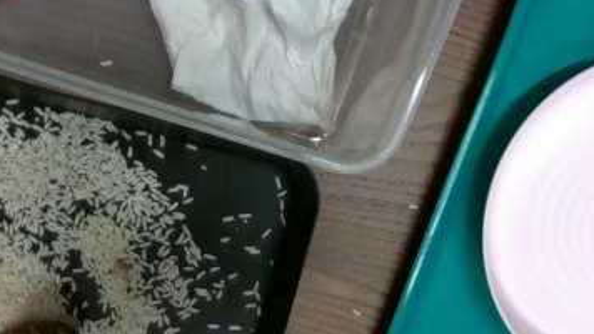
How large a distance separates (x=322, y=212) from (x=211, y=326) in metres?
0.090

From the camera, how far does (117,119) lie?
288mm

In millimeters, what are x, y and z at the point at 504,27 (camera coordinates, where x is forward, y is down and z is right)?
(308, -75, 112)

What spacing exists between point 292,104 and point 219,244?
0.283 ft

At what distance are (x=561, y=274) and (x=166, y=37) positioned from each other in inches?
9.92

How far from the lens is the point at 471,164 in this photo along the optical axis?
0.307 m

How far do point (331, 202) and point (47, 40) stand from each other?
17.6 cm

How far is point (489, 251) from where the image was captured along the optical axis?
0.299 meters

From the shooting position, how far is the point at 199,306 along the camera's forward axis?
297mm

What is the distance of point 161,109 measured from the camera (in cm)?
28.7

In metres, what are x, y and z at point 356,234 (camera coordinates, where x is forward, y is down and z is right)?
(0.307, 0.039, 0.033)

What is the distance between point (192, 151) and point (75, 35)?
87 mm

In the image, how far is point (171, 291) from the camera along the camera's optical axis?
11.62 inches

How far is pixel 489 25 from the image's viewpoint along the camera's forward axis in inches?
12.13

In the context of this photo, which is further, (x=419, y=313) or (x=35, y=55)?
(x=419, y=313)

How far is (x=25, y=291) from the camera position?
28.7 centimetres

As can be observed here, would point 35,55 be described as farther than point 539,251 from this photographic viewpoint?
No

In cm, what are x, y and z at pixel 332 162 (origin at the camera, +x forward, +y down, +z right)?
(29.3, -0.2, 1.9)

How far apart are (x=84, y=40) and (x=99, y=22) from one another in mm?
13

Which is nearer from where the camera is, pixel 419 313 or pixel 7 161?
pixel 7 161

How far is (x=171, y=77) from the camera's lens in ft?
0.953
